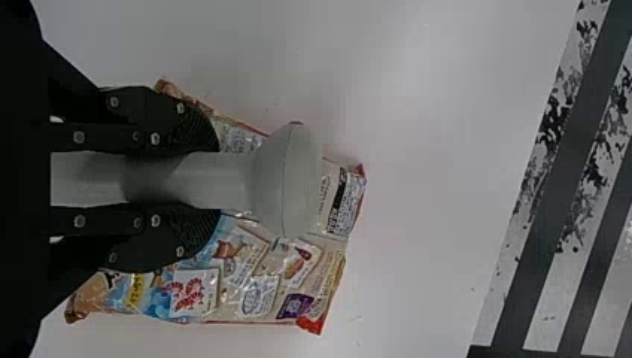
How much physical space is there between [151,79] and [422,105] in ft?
0.892

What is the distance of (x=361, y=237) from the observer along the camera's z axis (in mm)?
354

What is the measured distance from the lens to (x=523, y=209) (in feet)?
5.687

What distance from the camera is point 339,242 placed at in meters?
0.286

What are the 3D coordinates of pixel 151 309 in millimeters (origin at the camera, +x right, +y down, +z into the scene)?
(-115, 89, 217)

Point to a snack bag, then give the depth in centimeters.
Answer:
[261, 291], 25.5 centimeters

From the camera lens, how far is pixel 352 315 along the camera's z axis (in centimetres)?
36.4

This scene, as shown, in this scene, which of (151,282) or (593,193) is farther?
(593,193)

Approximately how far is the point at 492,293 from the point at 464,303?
1.532 metres

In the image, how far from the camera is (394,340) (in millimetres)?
398

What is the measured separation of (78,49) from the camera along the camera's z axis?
0.221m

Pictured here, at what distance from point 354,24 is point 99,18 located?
0.210m

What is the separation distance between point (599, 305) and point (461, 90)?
2.834 metres

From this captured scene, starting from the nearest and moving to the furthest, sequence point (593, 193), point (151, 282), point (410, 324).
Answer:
point (151, 282), point (410, 324), point (593, 193)

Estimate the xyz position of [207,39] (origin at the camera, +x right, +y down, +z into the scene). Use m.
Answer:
(-0.090, -0.111, 0.258)

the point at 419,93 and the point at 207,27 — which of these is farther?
the point at 419,93

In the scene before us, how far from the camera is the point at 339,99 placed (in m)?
0.318

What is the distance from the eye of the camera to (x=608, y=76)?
1907 millimetres
